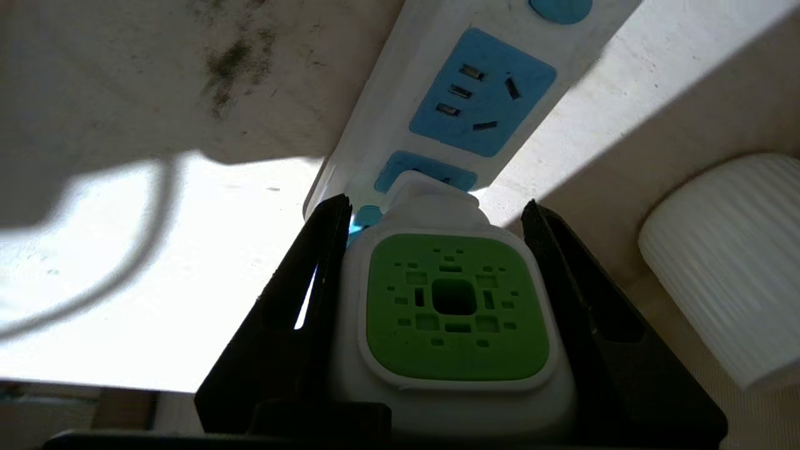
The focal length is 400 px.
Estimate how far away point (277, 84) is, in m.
0.137
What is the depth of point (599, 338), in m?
0.076
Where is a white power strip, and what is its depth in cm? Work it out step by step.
Pixel: (484, 107)
Edge pixels: (389, 37), (518, 148)
Apparent size = √((518 − 389)² + (148 − 37)²) = 170 px
True size ≈ 5.5 cm
Depth = focal length × true size / apparent size = 400 × 5.5 / 170 = 12.9 cm
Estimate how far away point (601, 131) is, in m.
0.176
